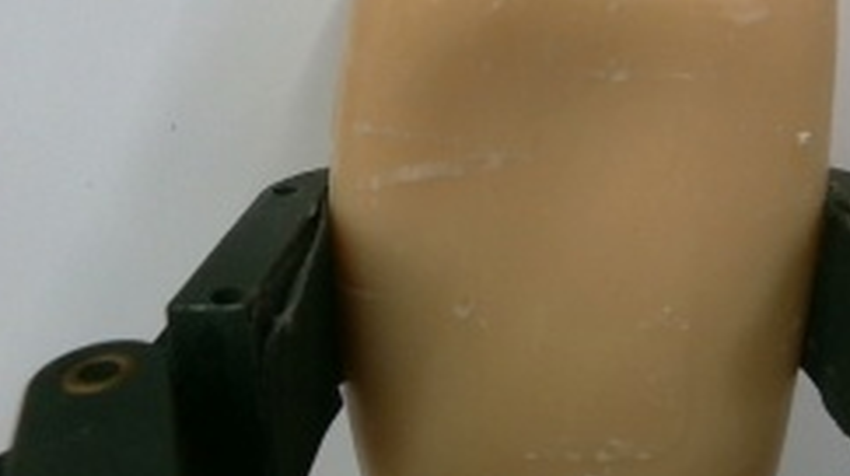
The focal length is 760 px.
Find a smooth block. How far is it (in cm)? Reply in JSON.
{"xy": [582, 127], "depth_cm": 7.8}
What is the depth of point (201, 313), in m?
0.07
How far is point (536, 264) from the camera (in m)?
0.08
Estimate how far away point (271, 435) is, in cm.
7.0
